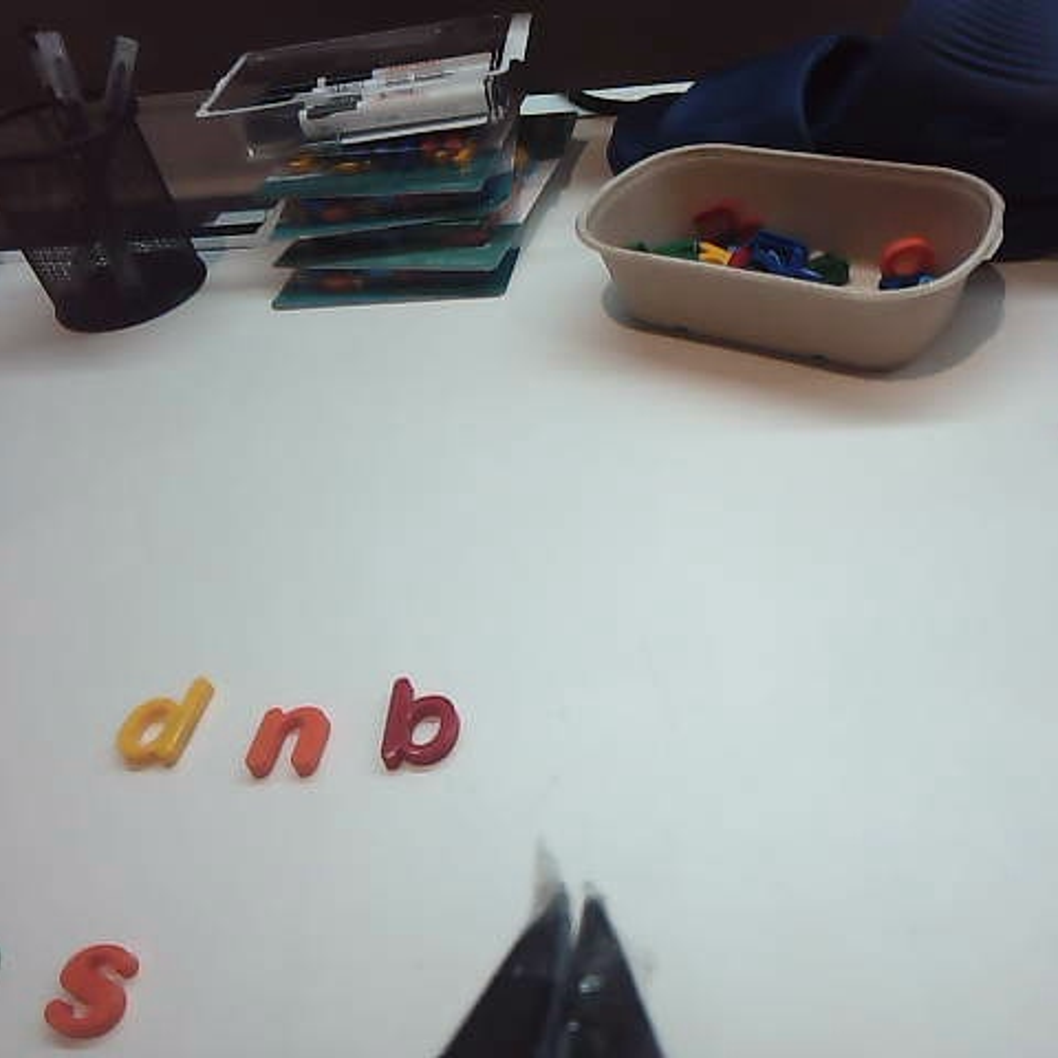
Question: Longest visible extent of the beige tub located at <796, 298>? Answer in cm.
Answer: 18cm

